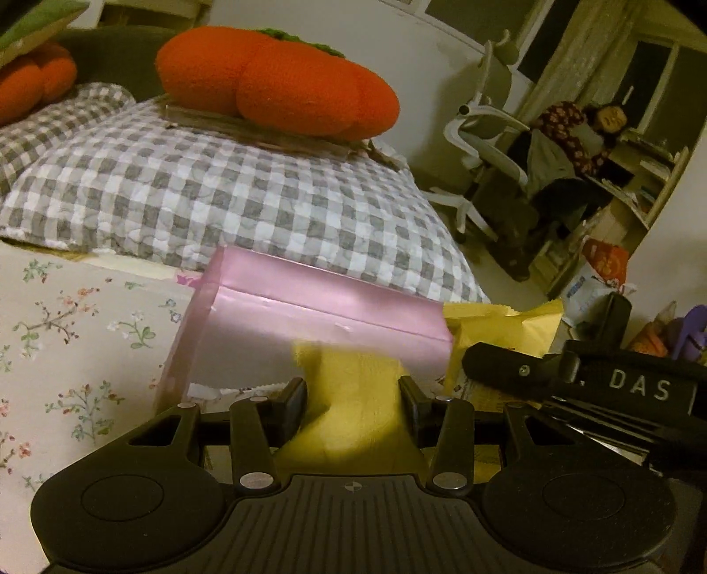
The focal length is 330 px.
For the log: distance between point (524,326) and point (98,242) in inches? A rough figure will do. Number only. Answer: 13
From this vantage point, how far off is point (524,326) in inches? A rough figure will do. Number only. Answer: 6
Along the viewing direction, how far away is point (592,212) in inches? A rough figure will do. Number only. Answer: 53
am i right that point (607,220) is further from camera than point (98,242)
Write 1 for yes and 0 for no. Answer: 1
